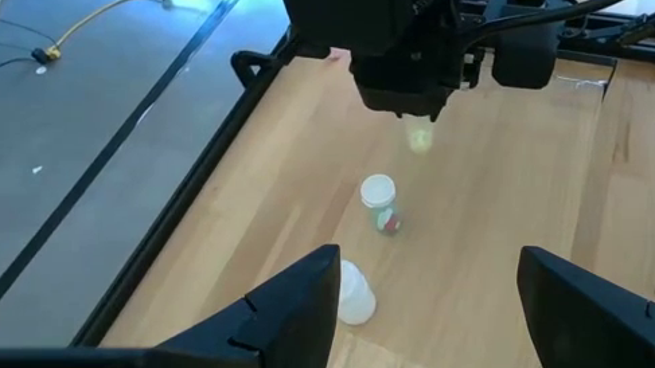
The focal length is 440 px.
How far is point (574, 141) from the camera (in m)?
0.404
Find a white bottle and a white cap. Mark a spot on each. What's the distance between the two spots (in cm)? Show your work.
White bottle: at (357, 301), depth ≈ 31.0 cm
White cap: at (378, 186), depth ≈ 33.4 cm
Gap across the image ≈ 8.4 cm
Depth gap = 33.4 − 31.0 = 2.4 cm
Straight-line distance = √(gap across the image² + depth gap²) = √(8.4² + 2.4²) = 8.7 cm
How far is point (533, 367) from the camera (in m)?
0.311
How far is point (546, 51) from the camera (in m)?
0.278
